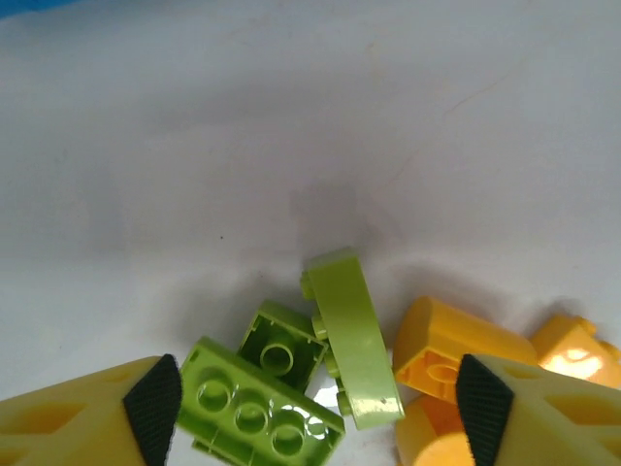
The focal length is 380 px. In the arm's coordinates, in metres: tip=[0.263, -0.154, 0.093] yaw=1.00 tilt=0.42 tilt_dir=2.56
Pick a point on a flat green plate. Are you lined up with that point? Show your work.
Flat green plate: pixel (257, 418)
Where the gripper would land: (317, 322)
Error right in the image ≈ -0.022 m
Error up in the image ≈ -0.036 m
Image right, in the arm's axes = (cos(yaw), sin(yaw)) = (cos(1.00), sin(1.00)) = (0.540, 0.841)
Image up, in the arm's axes = (-sin(yaw), cos(yaw)) = (-0.841, 0.540)
Move = error right × image right + error up × image up = -0.022 × (0.540, 0.841) + (-0.036) × (-0.841, 0.540) = (0.018, -0.038) m
Target = tip + move = (0.263, -0.154) + (0.018, -0.038) = (0.281, -0.192) m
Length of the move = √(0.018² + (-0.038)²) = 0.042 m
Lined up (within 0.02 m)? 0.042 ≥ 0.02, so no
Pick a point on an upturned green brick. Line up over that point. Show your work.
Upturned green brick: pixel (280, 345)
Where the gripper would land: (317, 322)
Error right in the image ≈ -0.014 m
Error up in the image ≈ -0.010 m
Image right, in the arm's axes = (cos(yaw), sin(yaw)) = (cos(1.00), sin(1.00)) = (0.540, 0.841)
Image up, in the arm's axes = (-sin(yaw), cos(yaw)) = (-0.841, 0.540)
Move = error right × image right + error up × image up = -0.014 × (0.540, 0.841) + (-0.010) × (-0.841, 0.540) = (0.001, -0.017) m
Target = tip + move = (0.263, -0.154) + (0.001, -0.017) = (0.264, -0.171) m
Length of the move = √(0.001² + (-0.017)²) = 0.017 m
Lined up before the move (within 0.02 m)? 0.017 < 0.02, so yes
